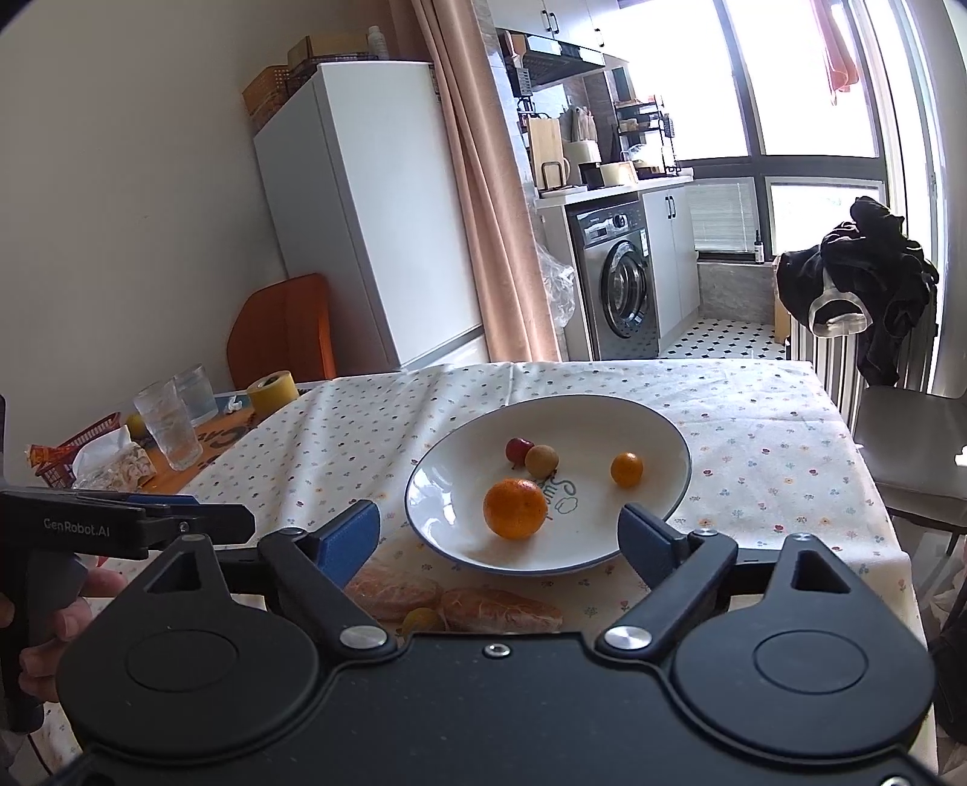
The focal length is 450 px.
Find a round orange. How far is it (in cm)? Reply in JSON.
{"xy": [515, 506], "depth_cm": 29.5}
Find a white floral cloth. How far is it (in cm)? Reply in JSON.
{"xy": [777, 462], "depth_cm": 30.6}
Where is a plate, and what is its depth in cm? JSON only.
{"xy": [589, 429], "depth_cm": 38.5}
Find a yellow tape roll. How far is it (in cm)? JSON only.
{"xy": [273, 391], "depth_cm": 64.2}
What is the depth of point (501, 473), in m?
0.378
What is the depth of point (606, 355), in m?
1.880
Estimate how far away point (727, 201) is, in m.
2.322
